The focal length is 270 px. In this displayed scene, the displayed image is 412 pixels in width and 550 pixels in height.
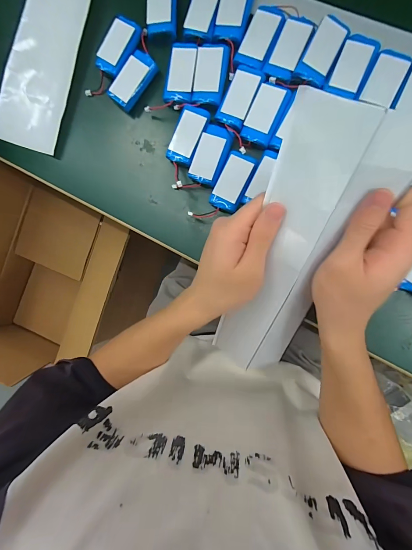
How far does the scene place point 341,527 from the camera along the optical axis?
0.705 feet

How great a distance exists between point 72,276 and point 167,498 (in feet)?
1.851

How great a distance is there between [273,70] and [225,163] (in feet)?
0.380

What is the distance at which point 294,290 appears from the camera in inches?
10.05

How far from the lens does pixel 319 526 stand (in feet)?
0.698

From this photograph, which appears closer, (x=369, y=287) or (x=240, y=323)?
(x=369, y=287)

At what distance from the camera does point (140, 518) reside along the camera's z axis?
0.183m

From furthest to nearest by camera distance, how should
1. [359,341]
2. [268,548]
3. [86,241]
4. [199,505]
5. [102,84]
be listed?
[86,241]
[102,84]
[359,341]
[199,505]
[268,548]

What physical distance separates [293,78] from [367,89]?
0.080 metres

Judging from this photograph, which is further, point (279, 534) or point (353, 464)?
point (353, 464)

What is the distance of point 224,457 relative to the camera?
24.5 centimetres

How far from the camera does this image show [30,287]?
2.443 ft

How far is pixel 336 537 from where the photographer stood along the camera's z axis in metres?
0.206

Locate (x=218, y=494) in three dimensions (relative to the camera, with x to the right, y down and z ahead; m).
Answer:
(0.010, 0.169, 0.209)

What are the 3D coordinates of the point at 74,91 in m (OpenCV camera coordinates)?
(-0.174, -0.242, 0.359)

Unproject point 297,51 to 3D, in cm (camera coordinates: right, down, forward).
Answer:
(10.3, -25.0, 30.4)

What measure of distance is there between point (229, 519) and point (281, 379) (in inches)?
10.54

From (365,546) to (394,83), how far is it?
1.393 feet

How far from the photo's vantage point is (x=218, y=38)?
1.057ft

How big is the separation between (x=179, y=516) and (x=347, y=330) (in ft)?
0.641

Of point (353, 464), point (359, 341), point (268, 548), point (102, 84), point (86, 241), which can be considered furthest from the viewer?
point (86, 241)

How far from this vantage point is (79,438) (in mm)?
229

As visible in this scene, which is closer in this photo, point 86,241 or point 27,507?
point 27,507
